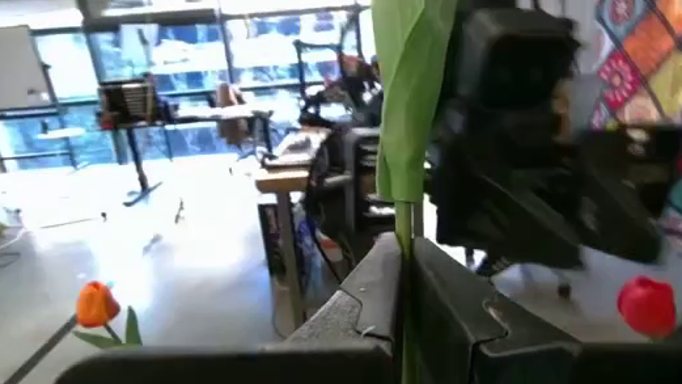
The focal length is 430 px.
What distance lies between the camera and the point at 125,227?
3.686m

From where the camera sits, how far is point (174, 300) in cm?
255.6

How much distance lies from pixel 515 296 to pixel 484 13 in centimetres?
231.9

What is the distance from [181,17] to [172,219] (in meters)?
1.982

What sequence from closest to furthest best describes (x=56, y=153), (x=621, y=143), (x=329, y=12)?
(x=621, y=143), (x=329, y=12), (x=56, y=153)

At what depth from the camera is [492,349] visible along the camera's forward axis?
5.4 cm

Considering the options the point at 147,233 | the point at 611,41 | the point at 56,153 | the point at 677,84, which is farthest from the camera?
the point at 56,153

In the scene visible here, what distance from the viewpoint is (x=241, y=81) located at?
434.8 centimetres

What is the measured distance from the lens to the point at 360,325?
63 millimetres

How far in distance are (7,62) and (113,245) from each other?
7.928ft

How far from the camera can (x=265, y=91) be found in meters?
4.376

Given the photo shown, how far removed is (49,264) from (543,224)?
373.8 centimetres

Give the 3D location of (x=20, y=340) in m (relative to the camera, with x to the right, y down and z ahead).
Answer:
(-1.694, 0.783, 2.345)

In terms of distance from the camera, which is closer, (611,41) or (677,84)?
(677,84)

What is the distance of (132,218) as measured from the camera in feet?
12.697

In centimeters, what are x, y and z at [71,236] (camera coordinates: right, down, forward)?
(-219.4, 36.2, 357.9)

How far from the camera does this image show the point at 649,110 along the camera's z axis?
2.473 m

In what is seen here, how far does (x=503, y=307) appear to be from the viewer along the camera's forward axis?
0.221 ft

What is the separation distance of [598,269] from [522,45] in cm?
266.0

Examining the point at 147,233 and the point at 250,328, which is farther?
the point at 147,233

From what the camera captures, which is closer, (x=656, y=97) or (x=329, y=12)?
(x=656, y=97)

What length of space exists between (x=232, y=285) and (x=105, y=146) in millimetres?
2828

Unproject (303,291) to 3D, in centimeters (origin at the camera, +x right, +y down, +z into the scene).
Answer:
(-17.8, 47.5, 205.1)
